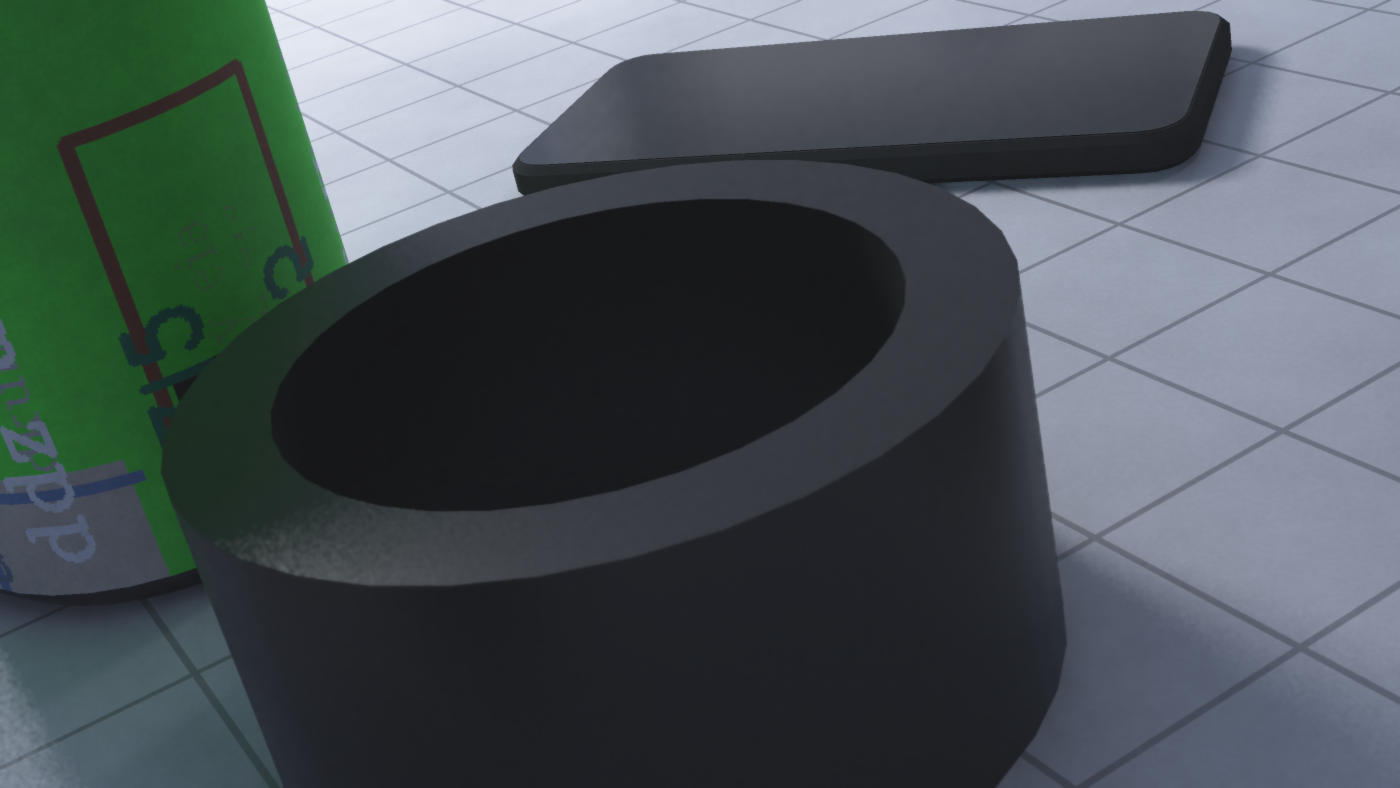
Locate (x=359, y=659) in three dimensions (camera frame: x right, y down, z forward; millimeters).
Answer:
(-34, 26, 184)

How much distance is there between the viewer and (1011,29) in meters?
0.406

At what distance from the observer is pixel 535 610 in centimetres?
17.5

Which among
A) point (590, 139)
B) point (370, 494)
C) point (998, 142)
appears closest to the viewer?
point (370, 494)

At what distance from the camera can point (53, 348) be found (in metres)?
0.256

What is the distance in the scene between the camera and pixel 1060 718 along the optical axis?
0.214 m

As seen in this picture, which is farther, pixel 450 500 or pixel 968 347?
pixel 450 500

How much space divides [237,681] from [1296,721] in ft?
0.459

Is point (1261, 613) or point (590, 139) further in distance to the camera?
point (590, 139)

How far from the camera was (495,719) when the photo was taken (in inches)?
7.15

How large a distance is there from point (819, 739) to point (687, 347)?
8.5 centimetres

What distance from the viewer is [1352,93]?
357mm

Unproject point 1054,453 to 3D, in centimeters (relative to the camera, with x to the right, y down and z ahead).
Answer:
(5.1, 0.9, 26.4)

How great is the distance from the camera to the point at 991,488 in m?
0.195

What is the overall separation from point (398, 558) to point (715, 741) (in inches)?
1.43

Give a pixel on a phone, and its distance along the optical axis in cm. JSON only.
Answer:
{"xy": [907, 103], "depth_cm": 37.8}

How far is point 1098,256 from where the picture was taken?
0.317m

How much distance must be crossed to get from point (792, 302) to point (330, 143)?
0.792 feet
